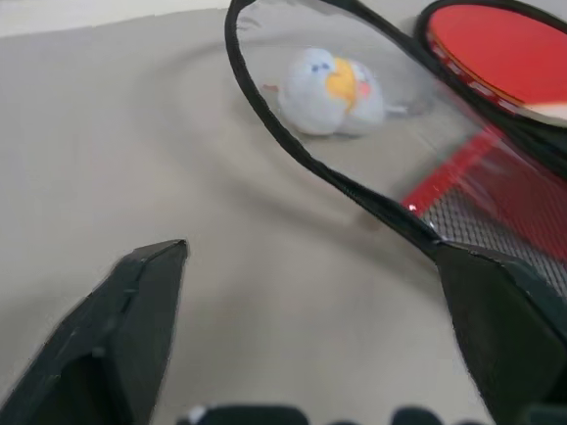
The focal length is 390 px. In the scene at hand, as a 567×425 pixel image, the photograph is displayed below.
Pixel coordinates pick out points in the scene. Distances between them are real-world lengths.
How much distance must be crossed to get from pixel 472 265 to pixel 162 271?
0.067 meters

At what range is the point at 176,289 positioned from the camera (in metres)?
0.094

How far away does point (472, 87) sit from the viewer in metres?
0.269

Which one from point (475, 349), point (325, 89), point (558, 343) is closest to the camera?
point (558, 343)

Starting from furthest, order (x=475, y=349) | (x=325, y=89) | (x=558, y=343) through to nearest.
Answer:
(x=325, y=89) → (x=475, y=349) → (x=558, y=343)

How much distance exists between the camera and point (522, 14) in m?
0.349

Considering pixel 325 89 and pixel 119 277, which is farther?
pixel 325 89

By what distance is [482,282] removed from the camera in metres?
0.080

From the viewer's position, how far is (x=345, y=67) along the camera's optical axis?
0.735 ft

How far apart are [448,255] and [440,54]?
240mm

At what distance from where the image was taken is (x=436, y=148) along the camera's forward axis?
0.818 ft

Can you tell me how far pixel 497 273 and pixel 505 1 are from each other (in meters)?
0.381

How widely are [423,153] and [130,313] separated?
0.220 meters

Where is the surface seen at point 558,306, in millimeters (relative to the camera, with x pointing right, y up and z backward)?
(46, -16, -64)

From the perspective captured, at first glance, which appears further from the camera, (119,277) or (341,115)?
(341,115)

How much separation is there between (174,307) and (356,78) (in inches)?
7.04

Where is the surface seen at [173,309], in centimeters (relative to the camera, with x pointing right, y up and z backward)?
(-2.6, -2.3, -9.0)

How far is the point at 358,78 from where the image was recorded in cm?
22.4

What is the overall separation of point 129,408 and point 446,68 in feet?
0.963

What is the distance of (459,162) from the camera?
0.232 meters

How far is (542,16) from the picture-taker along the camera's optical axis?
0.344 m

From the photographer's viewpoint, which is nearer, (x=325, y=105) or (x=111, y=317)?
(x=111, y=317)

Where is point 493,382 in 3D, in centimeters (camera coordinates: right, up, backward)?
(4.1, -3.4, -7.5)
